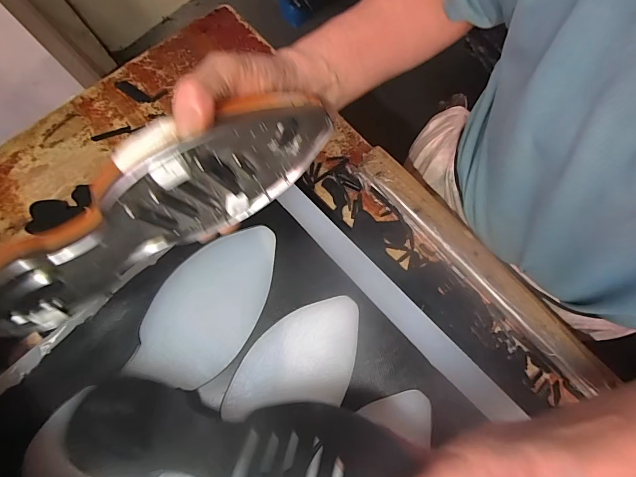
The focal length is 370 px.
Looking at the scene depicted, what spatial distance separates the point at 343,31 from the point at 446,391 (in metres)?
0.33

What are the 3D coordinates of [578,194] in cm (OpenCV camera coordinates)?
(17.0, -2.9, 23.0)

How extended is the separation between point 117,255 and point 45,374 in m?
0.16

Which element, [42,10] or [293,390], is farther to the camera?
[42,10]

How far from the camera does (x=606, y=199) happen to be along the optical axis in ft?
0.69

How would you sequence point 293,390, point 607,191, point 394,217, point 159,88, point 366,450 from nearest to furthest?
point 607,191, point 366,450, point 293,390, point 394,217, point 159,88

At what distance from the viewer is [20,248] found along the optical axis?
0.26 meters

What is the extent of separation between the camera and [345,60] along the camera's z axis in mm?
305

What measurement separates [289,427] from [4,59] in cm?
136.4

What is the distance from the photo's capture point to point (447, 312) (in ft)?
1.27

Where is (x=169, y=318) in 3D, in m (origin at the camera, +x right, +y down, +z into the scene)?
(-0.141, 0.077, 0.368)

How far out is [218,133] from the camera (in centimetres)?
23.9

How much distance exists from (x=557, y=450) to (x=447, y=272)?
19.1cm

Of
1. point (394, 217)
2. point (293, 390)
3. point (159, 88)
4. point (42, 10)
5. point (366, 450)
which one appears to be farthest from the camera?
point (42, 10)

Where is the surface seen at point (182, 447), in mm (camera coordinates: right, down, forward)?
(-109, 170, 310)

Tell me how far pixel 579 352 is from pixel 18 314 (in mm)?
496

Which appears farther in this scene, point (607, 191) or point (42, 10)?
point (42, 10)

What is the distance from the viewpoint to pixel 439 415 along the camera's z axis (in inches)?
12.84

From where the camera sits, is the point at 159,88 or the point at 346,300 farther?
the point at 159,88

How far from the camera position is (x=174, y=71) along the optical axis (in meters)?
0.46

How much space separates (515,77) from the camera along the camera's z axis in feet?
0.88

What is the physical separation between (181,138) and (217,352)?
0.690 feet

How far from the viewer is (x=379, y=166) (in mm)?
412
